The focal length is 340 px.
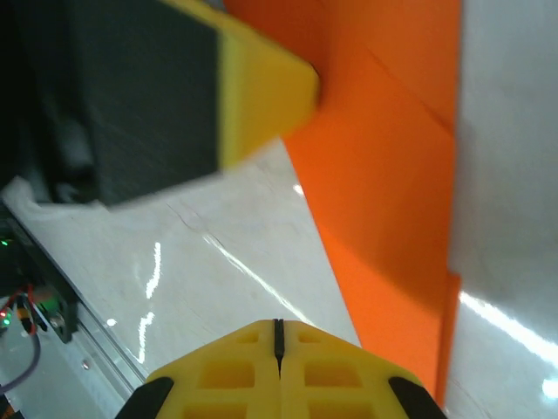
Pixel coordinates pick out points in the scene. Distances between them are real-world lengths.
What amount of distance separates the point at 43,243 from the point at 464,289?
13.80 inches

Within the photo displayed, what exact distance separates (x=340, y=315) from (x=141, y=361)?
190 mm

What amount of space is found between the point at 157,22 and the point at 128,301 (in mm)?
214

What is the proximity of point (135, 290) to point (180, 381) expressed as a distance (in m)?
0.185

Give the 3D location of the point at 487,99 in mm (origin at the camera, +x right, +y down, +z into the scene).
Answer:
(54, -28, 85)

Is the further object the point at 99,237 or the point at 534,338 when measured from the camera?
the point at 99,237

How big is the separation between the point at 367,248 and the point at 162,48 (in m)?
0.086

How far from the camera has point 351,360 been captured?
0.228 feet

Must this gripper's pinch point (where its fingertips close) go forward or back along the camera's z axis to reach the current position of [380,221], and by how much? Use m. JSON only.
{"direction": "forward", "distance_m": 0.019}

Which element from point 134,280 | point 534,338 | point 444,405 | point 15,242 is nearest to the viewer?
point 534,338

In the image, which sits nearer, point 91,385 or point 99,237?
point 99,237

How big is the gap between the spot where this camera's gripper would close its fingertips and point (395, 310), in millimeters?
47

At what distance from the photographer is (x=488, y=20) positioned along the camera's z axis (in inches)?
3.19

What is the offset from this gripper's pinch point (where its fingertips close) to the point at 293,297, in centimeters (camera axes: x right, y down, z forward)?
(0.6, 0.1, 5.1)

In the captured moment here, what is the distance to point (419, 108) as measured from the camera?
9.5 cm

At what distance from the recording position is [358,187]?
11.3 centimetres

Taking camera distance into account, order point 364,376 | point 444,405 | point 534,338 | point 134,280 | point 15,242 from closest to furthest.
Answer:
point 364,376, point 534,338, point 444,405, point 134,280, point 15,242

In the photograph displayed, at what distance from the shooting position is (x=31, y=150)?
8.7 cm

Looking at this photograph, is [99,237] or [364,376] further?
[99,237]

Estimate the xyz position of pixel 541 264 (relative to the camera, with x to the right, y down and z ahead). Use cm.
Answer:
(6.9, 1.4, 8.8)

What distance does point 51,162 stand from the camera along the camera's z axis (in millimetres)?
93

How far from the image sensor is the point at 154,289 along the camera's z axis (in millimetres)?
214

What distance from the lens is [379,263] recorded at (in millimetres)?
116

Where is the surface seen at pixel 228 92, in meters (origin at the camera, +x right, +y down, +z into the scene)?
(-0.011, -0.028, 0.082)

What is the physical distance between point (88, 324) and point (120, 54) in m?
0.299

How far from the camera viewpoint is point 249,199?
0.472ft

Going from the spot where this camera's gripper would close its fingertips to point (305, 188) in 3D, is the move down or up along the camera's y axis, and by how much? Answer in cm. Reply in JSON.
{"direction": "up", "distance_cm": 4.3}
